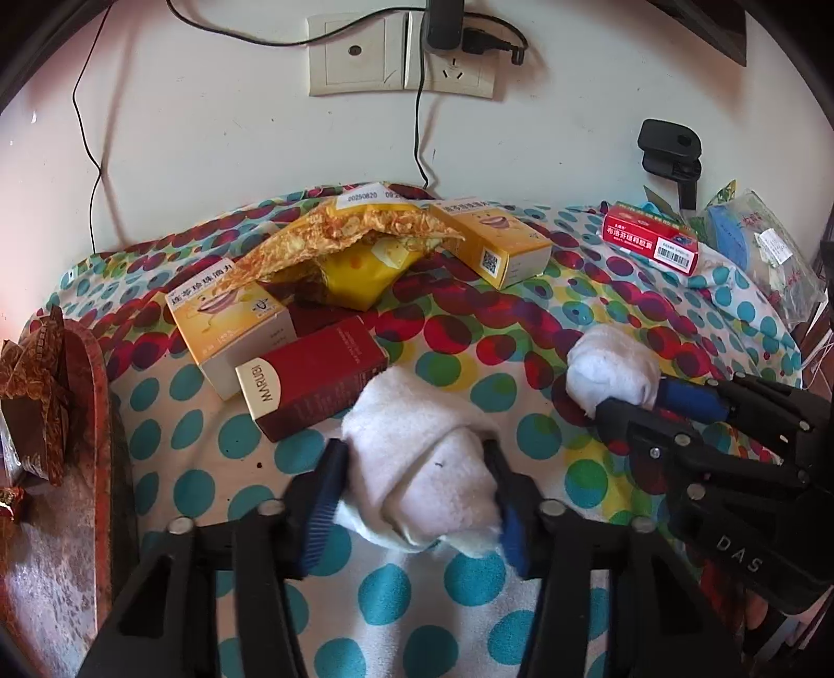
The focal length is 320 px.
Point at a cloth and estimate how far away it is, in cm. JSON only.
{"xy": [421, 469], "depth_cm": 8.9}
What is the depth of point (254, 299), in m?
0.146
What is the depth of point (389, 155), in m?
0.267
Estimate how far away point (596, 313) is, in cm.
20.1
